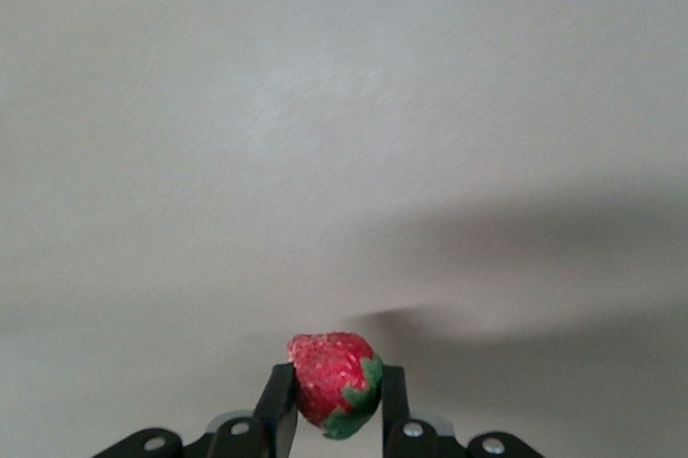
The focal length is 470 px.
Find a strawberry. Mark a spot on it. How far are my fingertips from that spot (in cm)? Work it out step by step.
Where the fingertips would meet: at (341, 393), depth ≈ 16.4 cm
Strawberry: at (337, 367), depth ≈ 14.1 cm
Ahead = object depth - fingertip depth = 14.1 - 16.4 = -2.3 cm
Right of the fingertips ≈ 0.1 cm
Down from the fingertips ≈ -1.6 cm
Distance = √(ahead² + right² + down²) = √((-2.3)² + 0.1² + (-1.6)²) = 2.8 cm
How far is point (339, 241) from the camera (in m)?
0.21
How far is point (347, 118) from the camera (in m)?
0.20
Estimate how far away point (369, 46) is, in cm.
19.7
